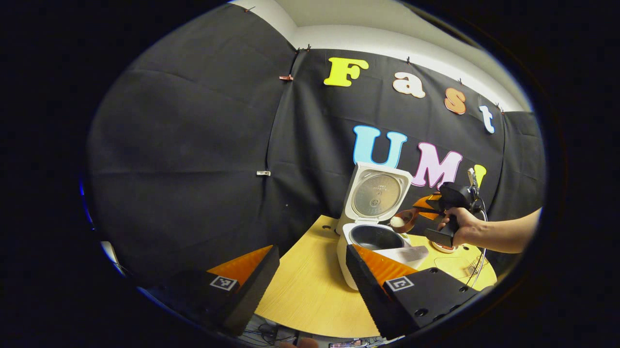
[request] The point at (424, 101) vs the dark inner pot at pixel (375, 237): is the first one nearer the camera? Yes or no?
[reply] no
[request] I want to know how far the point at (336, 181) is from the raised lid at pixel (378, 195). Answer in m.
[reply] 0.413m
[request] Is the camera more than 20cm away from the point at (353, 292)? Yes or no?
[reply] yes
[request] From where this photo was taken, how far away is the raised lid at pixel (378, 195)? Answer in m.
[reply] 0.547m
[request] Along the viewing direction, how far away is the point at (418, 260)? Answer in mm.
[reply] 283mm
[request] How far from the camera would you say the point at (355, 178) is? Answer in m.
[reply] 0.511m
